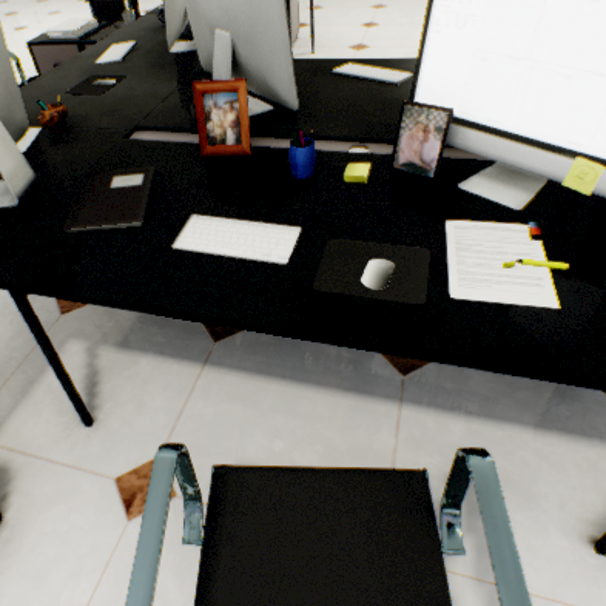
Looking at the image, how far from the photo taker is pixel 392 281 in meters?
1.13

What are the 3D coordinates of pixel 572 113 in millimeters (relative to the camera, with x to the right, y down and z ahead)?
(614, -438, 1190)

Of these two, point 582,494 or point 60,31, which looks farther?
point 60,31

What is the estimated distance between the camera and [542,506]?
60.2 inches

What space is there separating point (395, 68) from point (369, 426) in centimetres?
149

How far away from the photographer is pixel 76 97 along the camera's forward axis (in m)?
2.06

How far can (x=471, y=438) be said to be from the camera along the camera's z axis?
1690 mm

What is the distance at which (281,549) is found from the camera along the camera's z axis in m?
1.00

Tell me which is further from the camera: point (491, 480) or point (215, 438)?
point (215, 438)

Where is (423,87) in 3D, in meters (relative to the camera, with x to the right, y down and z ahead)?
(0.33, -0.61, 1.42)

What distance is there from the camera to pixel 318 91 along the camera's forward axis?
198 cm

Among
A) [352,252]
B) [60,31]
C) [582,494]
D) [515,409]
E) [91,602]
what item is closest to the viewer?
[352,252]

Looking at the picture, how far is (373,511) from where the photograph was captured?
105cm

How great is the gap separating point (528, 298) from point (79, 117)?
176 cm

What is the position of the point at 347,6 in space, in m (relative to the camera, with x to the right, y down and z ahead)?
(0.51, -3.52, 5.86)

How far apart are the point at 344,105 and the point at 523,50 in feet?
2.53

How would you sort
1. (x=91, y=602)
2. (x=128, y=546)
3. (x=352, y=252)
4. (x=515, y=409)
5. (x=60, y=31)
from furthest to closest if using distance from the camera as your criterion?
(x=60, y=31)
(x=515, y=409)
(x=128, y=546)
(x=91, y=602)
(x=352, y=252)

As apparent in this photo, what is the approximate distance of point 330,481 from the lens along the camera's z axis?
1.10 metres

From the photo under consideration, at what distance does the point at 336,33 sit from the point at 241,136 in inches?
167

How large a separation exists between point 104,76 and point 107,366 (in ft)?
4.54

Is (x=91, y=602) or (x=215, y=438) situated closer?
(x=91, y=602)

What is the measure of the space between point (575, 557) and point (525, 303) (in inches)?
32.3

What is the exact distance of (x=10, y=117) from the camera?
147 centimetres
